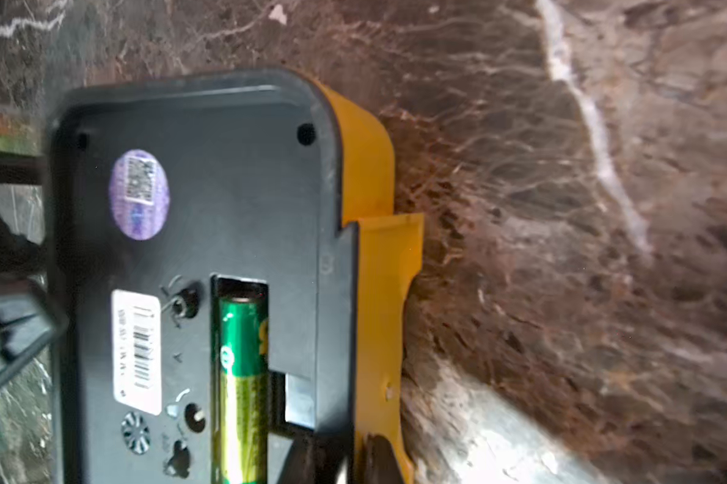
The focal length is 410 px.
to point at the green battery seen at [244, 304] how must the gripper move in left right and up down
[meters] Format: JSON Count left and down as positive.
Answer:
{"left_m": 0.023, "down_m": -0.025}
How far forward of the tool tip is the green battery, along the tool axis (meters)? Format: JSON
Answer:
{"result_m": 0.020}
